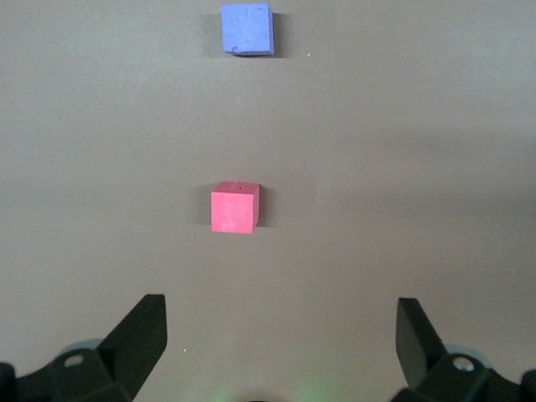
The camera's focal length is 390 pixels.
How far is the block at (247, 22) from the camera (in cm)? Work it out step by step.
Physical size ≈ 6.4 cm
Edges: (247, 3), (247, 55)
Size in pixels = 55 - 3 = 52 px
Depth = focal length * physical size / size in pixels = 390 * 6.4 / 52 = 48.0 cm
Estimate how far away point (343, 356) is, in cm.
66.8
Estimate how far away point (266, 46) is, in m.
0.510
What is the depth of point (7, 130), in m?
0.595
